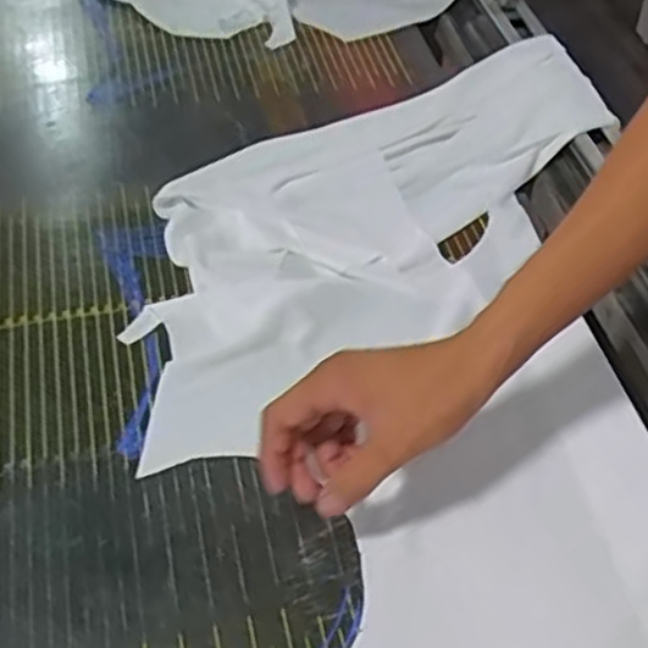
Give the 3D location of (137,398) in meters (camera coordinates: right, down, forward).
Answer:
(-0.131, 0.053, 0.594)

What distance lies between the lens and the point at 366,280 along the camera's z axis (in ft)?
2.186

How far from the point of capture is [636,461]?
1.776 feet

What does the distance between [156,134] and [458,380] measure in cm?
45.3

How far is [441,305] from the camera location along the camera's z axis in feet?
2.130

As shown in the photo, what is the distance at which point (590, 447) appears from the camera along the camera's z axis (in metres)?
0.555

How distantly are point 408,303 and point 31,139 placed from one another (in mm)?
394

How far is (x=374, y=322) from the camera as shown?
2.089 feet

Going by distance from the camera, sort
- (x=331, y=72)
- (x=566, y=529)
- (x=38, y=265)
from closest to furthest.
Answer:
(x=566, y=529), (x=38, y=265), (x=331, y=72)

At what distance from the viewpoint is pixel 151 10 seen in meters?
0.925

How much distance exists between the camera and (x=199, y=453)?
565 mm

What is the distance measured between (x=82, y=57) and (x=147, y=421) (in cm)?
48.2

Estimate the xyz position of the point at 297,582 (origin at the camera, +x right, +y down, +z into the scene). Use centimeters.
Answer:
(-1.6, 15.9, 50.8)

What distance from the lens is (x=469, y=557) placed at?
0.513 metres

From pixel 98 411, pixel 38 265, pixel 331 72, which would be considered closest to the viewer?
pixel 98 411

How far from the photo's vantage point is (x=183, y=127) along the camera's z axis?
0.802 meters

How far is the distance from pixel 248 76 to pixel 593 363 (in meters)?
0.479

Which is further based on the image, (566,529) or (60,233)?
(60,233)

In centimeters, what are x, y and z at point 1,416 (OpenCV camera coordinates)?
(-21.9, 6.3, 58.2)

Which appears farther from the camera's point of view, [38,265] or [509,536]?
[38,265]

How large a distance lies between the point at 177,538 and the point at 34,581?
0.277 ft

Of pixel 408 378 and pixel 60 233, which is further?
pixel 60 233

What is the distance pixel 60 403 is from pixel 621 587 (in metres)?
0.395
